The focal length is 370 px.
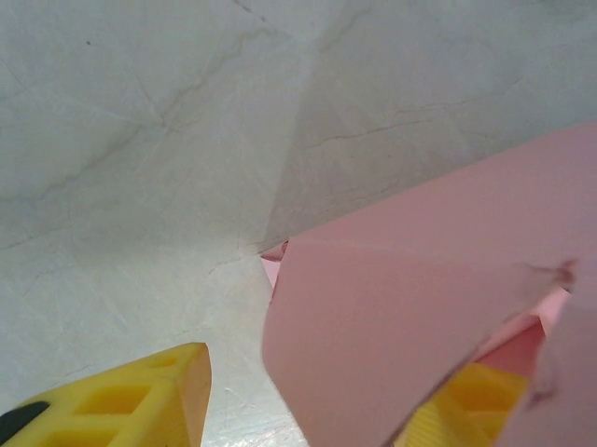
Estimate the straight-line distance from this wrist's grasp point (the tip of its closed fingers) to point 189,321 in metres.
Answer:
0.082

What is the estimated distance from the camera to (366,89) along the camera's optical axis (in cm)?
18.8

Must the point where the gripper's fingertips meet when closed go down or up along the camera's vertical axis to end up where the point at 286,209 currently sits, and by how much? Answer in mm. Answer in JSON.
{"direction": "up", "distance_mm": 42}

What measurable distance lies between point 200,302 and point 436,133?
151 mm

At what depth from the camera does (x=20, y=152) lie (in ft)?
0.471

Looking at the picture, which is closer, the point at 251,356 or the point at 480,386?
the point at 480,386

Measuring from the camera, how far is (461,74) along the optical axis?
206 millimetres

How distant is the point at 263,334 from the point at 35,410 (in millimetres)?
102

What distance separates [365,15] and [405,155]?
7.6cm

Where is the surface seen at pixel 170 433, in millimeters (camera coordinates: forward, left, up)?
(66, 22, -38)

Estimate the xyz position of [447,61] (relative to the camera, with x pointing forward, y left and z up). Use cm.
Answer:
(20.3, -8.6, 9.1)

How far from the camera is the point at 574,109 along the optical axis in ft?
0.756

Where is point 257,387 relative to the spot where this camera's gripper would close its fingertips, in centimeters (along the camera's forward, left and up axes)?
(7.5, 1.7, -4.0)

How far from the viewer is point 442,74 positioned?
202 millimetres

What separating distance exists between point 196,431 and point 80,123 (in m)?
0.130

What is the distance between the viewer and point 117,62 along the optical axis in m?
0.154

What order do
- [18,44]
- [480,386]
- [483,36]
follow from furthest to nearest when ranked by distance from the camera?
[483,36], [18,44], [480,386]

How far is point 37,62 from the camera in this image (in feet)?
0.479

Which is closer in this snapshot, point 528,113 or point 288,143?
point 288,143

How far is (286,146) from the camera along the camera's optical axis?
175 millimetres

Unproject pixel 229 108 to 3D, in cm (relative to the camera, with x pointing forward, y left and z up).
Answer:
(16.8, 2.9, 5.3)

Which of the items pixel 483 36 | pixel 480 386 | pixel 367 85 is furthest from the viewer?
pixel 483 36

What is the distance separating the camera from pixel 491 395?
7.0 cm

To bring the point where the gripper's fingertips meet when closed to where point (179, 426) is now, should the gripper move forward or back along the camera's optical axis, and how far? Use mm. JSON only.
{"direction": "back", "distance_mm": 22}

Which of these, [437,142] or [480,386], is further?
[437,142]

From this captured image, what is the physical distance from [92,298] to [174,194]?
54mm

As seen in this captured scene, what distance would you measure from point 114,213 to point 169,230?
0.076ft
